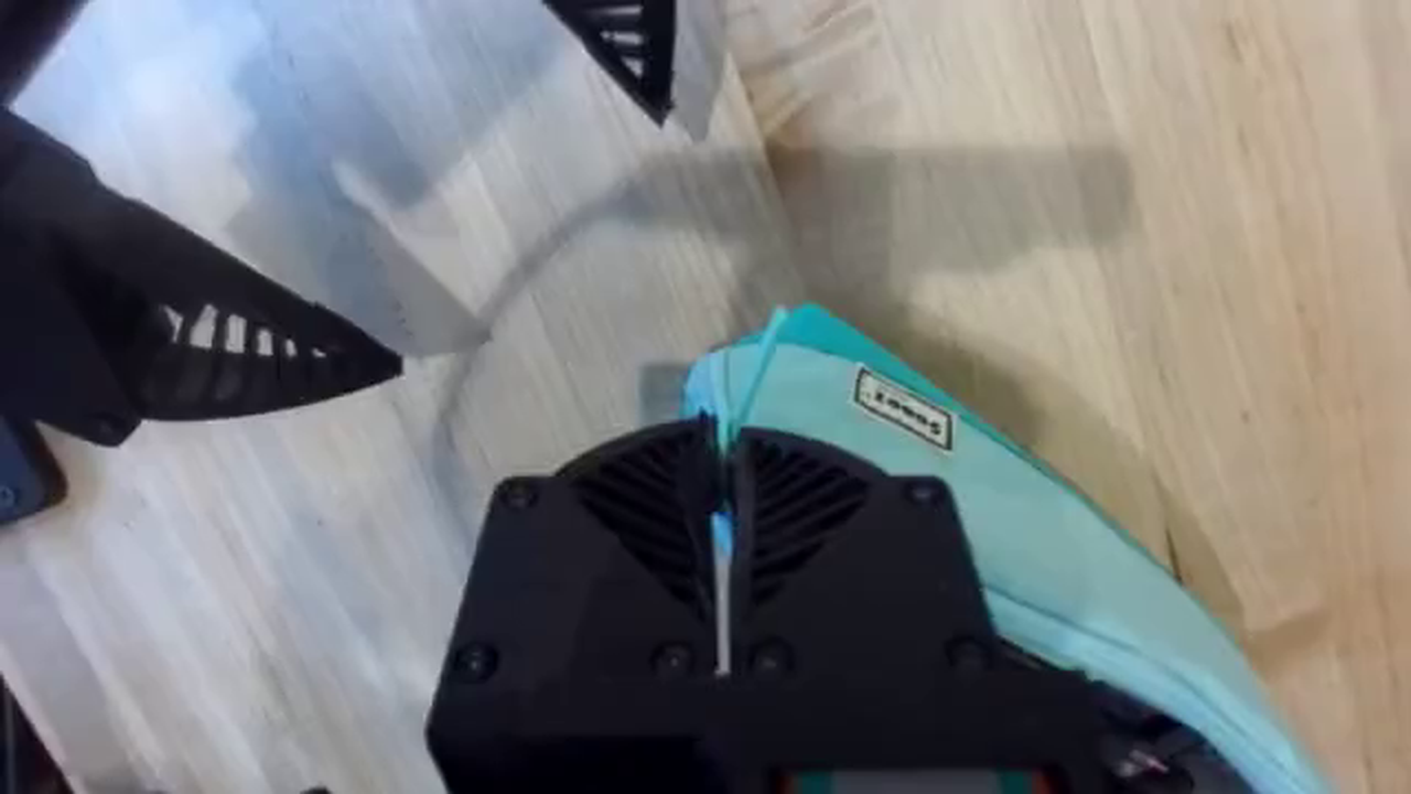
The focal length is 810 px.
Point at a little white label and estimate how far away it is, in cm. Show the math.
Pixel: (889, 400)
Edge pixels: (856, 385), (951, 432)
Span in pixels = √((951 − 856)² + (432 − 385)²) = 106 px
Real span ≈ 2.9 cm
Distance = focal length × real span ÷ span in pixels = 810 × 2.9 ÷ 106 = 22.2 cm
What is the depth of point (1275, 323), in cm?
26.7
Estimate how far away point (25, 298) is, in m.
0.160
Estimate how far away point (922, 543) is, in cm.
13.6
